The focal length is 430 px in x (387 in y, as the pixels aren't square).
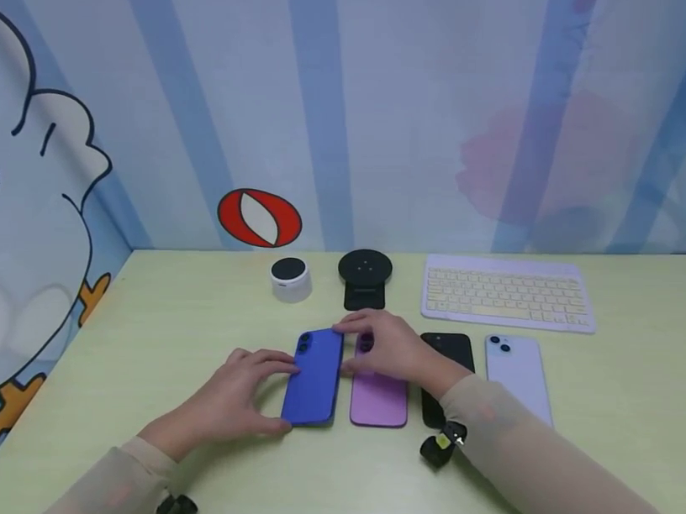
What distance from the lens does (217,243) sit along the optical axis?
78.4 centimetres

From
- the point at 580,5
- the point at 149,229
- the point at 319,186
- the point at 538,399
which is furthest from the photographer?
the point at 149,229

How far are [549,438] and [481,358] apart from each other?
19.3cm

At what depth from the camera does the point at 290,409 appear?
0.549m

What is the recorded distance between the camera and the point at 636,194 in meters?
0.647

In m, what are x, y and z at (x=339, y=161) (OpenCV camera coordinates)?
(-0.005, -0.156, 0.637)

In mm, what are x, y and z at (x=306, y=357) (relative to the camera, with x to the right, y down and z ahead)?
(-50, 151, 597)

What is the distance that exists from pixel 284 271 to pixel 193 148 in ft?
0.794

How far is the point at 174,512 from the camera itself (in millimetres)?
444

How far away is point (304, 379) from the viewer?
57.2 cm

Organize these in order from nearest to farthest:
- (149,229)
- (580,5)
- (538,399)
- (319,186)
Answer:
(580,5), (538,399), (319,186), (149,229)

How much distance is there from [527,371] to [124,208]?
0.685 meters

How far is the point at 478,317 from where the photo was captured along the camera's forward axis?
640 mm

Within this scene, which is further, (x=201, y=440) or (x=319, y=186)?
(x=319, y=186)

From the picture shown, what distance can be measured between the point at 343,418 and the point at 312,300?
214 mm

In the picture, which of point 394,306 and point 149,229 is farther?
point 149,229

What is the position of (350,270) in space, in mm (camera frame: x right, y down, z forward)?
(12, 24, 710)

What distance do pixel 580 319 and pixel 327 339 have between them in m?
0.366

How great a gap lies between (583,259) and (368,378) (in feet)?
1.435

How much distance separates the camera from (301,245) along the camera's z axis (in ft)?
2.522

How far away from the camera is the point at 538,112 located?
55.6 centimetres

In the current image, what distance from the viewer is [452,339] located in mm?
615
